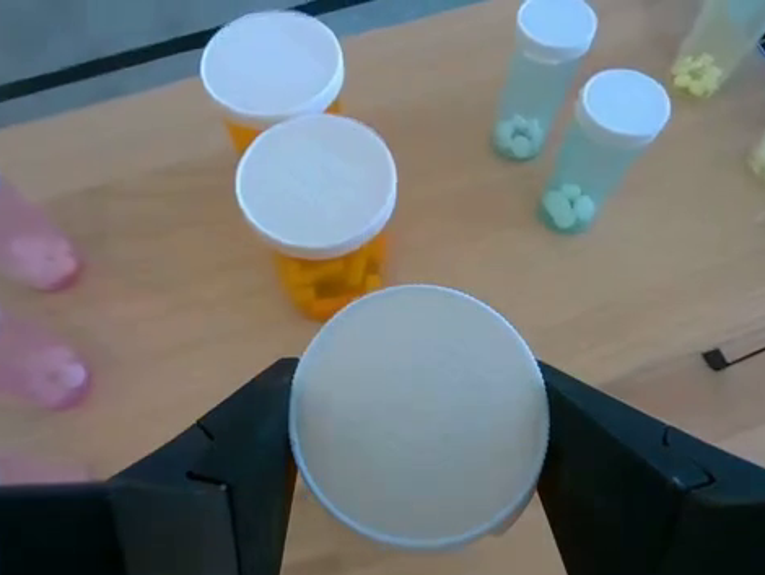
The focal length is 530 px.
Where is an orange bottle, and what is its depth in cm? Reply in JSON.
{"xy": [419, 412], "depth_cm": 9.1}
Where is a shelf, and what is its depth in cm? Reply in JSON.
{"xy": [165, 302], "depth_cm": 21.0}
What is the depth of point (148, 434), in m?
0.189
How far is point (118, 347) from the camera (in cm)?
20.3
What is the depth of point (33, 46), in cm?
169.5
